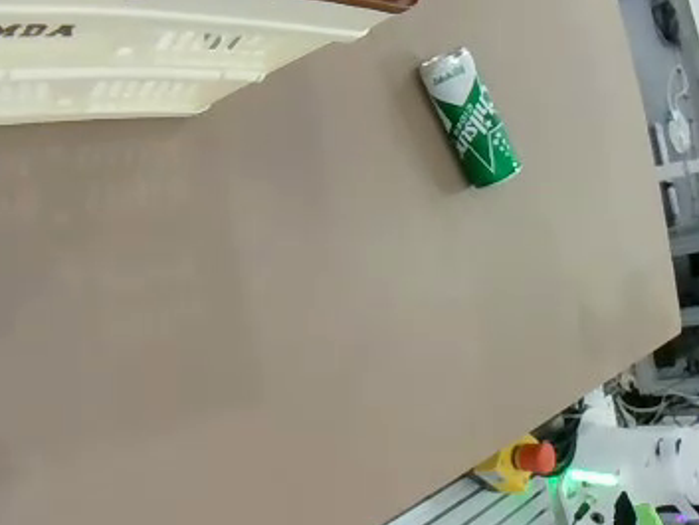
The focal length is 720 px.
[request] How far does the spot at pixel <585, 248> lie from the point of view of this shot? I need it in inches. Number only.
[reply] 40.3
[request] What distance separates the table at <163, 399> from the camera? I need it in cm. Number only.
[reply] 48.2
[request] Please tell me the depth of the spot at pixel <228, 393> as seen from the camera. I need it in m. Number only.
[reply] 0.529
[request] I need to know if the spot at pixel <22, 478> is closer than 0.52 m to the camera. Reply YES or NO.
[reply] YES.
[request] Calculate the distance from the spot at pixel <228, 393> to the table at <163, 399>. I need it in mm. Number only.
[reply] 61
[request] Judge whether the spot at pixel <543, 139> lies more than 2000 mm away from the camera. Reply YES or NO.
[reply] NO.
